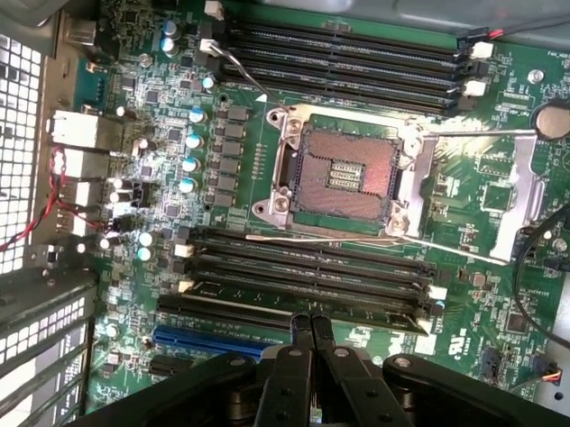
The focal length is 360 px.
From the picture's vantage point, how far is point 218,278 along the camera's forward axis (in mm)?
215

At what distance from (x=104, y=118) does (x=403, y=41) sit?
0.17 metres

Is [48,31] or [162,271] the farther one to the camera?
[162,271]

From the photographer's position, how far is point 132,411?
0.248 feet

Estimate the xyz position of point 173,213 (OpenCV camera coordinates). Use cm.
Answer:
(-6.9, 0.0, 21.8)

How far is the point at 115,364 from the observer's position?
0.23 meters

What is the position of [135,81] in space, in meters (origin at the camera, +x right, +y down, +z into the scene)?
(-0.090, -0.080, 0.214)

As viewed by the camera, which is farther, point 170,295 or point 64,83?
point 170,295

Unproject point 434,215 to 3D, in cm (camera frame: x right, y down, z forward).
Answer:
(9.0, 0.1, 21.3)

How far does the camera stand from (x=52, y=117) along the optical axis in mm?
186

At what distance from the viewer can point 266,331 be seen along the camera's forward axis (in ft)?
0.73

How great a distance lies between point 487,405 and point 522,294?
16.6cm

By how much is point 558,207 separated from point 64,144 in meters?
0.28

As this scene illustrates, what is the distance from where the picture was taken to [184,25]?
0.691 ft

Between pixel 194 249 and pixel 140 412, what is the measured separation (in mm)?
134

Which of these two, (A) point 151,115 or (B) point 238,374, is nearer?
(B) point 238,374

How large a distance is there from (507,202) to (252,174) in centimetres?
15.3

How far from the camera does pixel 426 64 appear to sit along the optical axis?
203mm

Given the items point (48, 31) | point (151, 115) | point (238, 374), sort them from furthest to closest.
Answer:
point (151, 115), point (48, 31), point (238, 374)

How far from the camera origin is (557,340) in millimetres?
198

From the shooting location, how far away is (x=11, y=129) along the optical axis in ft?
0.54

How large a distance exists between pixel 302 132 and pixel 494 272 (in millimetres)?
144

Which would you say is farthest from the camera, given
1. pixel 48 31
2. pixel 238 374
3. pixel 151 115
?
pixel 151 115
